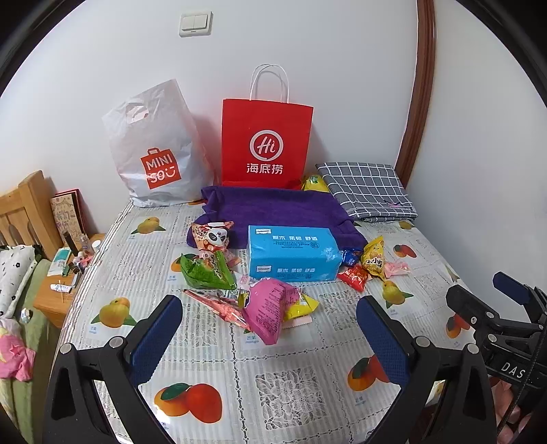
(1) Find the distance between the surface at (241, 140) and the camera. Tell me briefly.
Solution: The distance from the camera to the surface at (241, 140) is 48.1 cm.
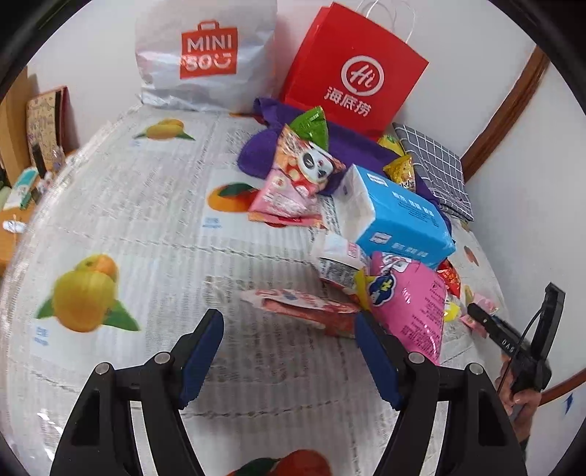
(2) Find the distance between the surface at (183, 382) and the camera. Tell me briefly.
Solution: The distance from the camera to the surface at (183, 382) is 6.2 cm.
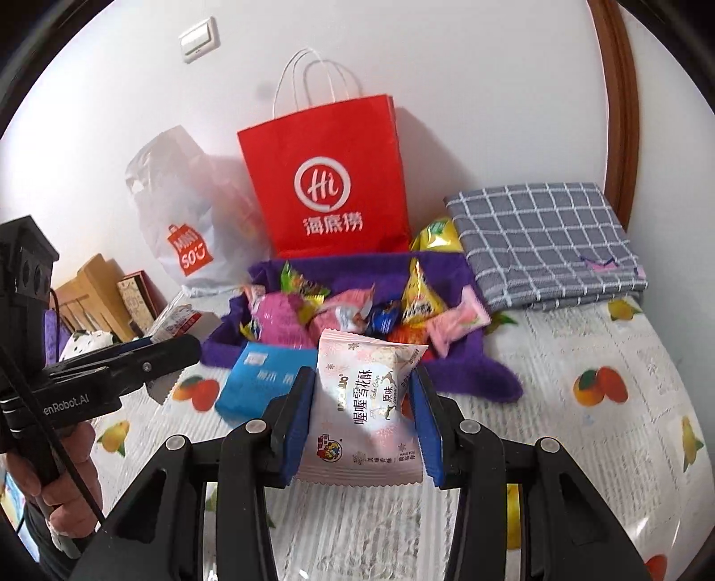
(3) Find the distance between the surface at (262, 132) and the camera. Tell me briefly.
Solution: The distance from the camera to the surface at (262, 132) is 32.1 cm.
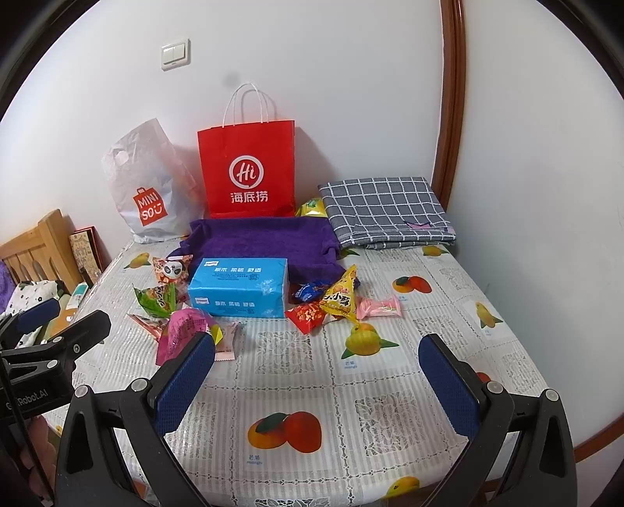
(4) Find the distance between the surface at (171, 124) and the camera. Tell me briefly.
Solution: The distance from the camera to the surface at (171, 124) is 50.2 cm.
